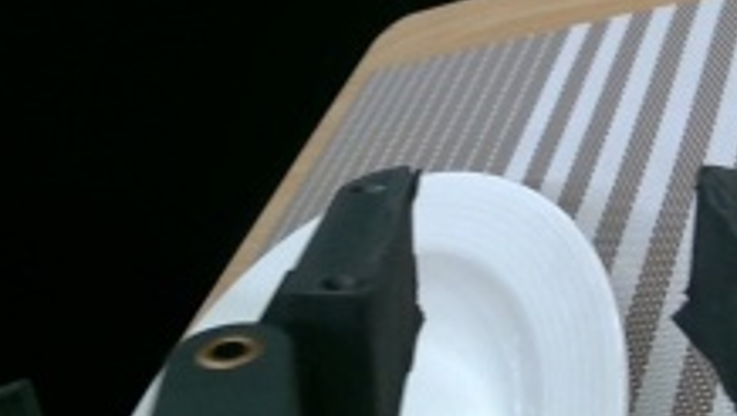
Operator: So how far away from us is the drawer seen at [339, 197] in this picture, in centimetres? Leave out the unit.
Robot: Not found.
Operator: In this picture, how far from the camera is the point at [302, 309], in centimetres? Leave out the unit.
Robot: 7.5
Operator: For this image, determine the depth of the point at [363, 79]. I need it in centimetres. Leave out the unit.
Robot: 45.8
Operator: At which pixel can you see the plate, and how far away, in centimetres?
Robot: [508, 353], 23.4 cm
